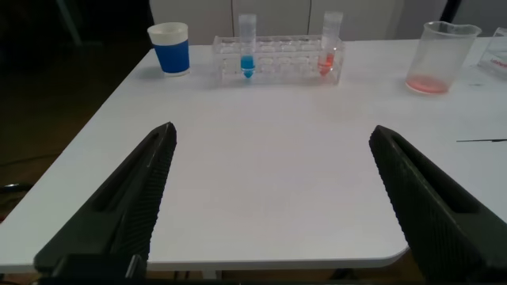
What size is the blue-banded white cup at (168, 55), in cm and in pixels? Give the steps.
Actual size ≈ 10.5 cm
Opposite edges: (167, 23), (169, 75)
Size in pixels = sqrt((169 - 167)^2 + (75 - 23)^2) = 52 px
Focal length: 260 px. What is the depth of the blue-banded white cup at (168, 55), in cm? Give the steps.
Distance = focal length * actual size / size in pixels = 260 * 10.5 / 52 = 52.5 cm
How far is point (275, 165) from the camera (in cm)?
32.9
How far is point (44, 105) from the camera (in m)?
1.98
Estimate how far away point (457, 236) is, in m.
0.07
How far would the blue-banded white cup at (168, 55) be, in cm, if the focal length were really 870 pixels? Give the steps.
Distance = focal length * actual size / size in pixels = 870 * 10.5 / 52 = 175.7 cm
